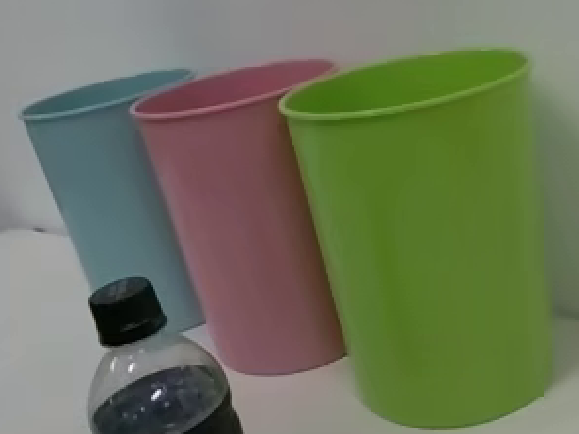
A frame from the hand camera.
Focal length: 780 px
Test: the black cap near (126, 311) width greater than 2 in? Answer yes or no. No
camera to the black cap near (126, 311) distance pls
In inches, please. Around 13.8 in.
